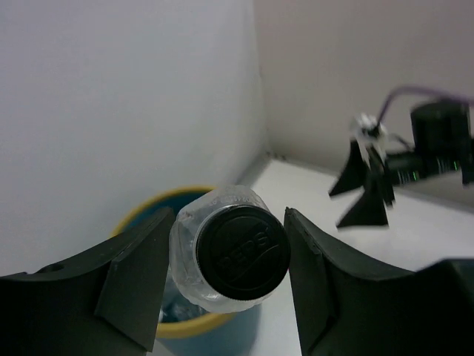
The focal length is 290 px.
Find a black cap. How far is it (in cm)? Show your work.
Position in the image: (242, 246)
Edges: (226, 209), (259, 297)
Span in pixels = sqrt((259 - 226)**2 + (297 - 209)**2) = 94 px
Real span ~ 3.5 cm
Depth = focal length * real span / span in pixels = 290 * 3.5 / 94 = 10.8 cm
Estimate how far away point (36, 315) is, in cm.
5.2
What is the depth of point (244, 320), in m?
0.468
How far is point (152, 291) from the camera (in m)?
0.109
